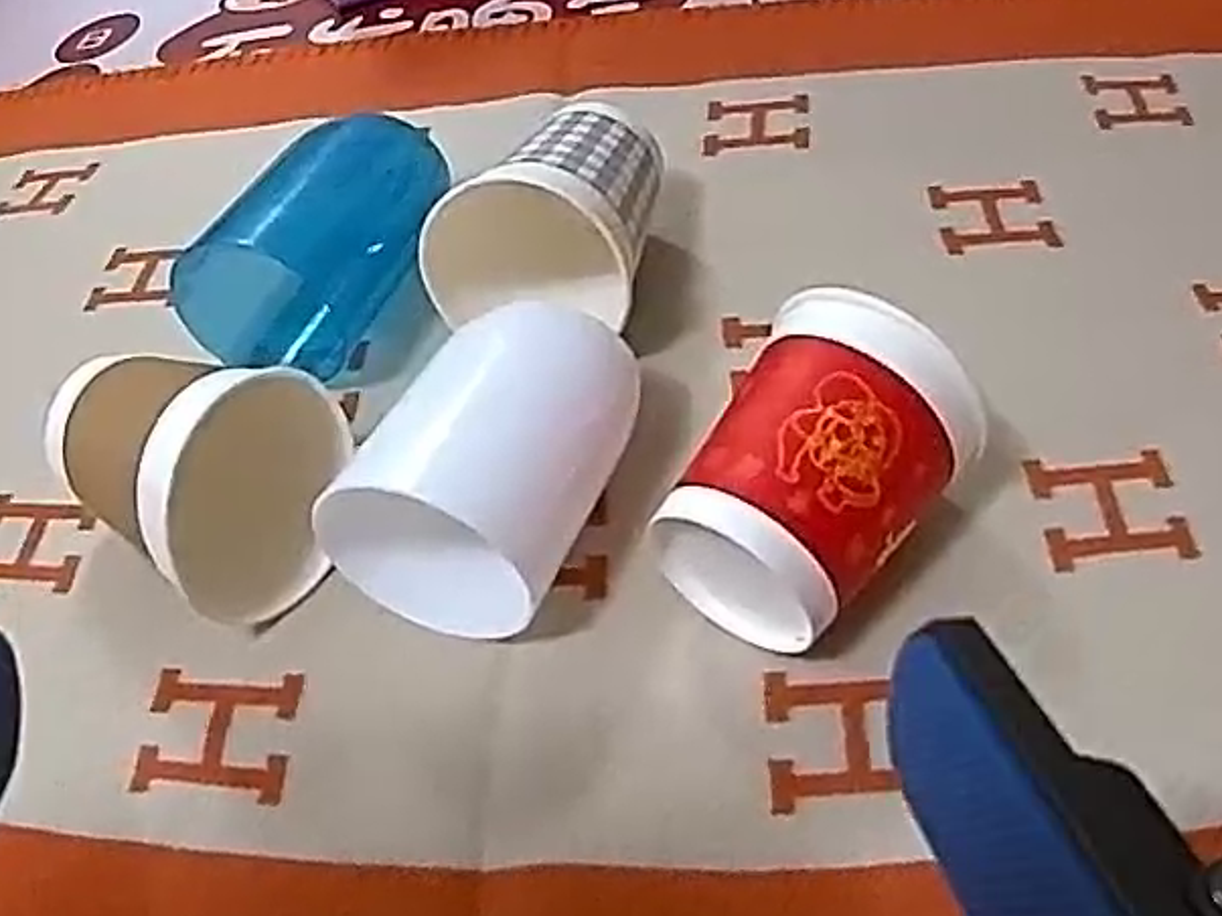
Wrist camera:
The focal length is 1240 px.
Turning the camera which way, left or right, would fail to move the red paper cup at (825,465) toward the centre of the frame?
Left
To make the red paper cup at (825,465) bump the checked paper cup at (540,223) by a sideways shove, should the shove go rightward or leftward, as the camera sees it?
Leftward
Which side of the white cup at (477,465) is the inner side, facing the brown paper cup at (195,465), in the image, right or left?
Left
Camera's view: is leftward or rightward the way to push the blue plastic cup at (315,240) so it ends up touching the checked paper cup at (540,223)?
Rightward
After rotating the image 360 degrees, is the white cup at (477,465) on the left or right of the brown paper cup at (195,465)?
Right
